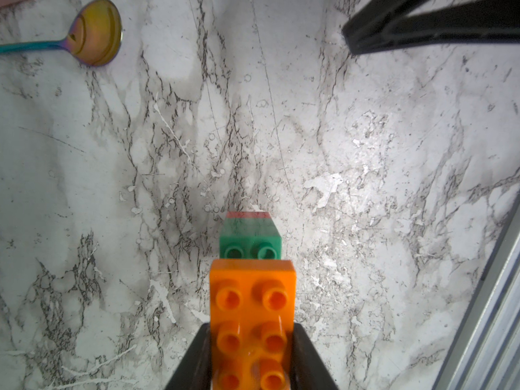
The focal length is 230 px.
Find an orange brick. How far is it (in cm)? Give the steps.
Position in the image: (252, 285)
Edge pixels: (211, 331), (291, 331)
Apparent span = 291 − 211 = 80 px
True span ≈ 2.7 cm
Distance = focal length × true span ÷ apparent span = 230 × 2.7 ÷ 80 = 7.8 cm
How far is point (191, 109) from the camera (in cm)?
18.3
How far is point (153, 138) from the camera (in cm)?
18.5
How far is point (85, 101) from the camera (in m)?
0.177
